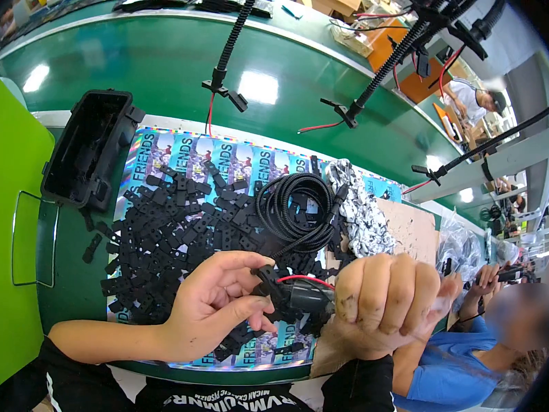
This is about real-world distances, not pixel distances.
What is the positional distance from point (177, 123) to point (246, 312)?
1.034 ft

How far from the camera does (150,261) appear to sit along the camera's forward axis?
0.256m

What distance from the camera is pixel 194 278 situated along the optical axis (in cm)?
15.6

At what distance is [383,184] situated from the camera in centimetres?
44.4

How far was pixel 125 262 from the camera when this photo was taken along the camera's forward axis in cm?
24.2

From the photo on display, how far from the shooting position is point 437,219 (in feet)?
1.649

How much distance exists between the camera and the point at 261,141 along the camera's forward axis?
1.190 feet

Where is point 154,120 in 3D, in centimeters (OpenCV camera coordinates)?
(-20.4, -14.9, 29.9)

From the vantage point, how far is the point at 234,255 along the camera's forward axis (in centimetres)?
16.0

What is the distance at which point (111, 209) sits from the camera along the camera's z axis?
0.819ft

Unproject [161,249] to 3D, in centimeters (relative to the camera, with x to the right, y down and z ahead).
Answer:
(-16.1, 6.2, 26.7)

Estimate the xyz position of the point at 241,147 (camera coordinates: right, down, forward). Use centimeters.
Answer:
(-5.5, -9.8, 34.5)

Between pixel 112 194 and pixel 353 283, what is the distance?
328mm

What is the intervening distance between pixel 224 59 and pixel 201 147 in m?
0.191

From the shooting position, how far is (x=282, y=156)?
0.368 m
